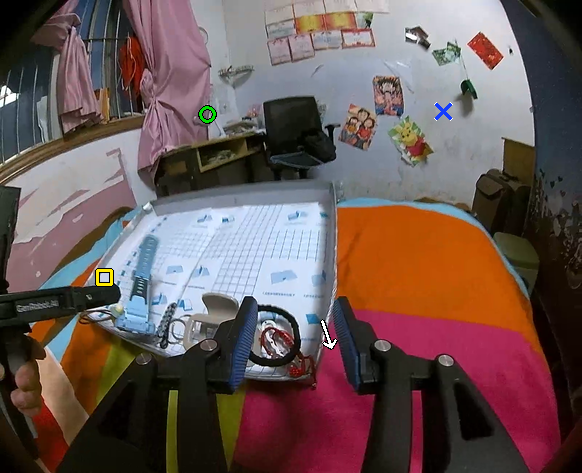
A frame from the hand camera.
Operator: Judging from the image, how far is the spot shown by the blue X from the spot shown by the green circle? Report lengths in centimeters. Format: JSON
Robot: {"estimate_cm": 192.3}
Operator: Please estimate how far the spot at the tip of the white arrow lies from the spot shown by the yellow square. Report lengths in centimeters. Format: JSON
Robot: {"estimate_cm": 32.9}
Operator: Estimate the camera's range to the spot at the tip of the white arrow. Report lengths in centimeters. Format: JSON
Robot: {"estimate_cm": 16.4}
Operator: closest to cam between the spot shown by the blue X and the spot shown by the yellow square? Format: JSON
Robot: {"estimate": "spot shown by the yellow square"}
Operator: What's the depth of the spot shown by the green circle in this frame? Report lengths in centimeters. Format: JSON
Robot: {"estimate_cm": 137.5}
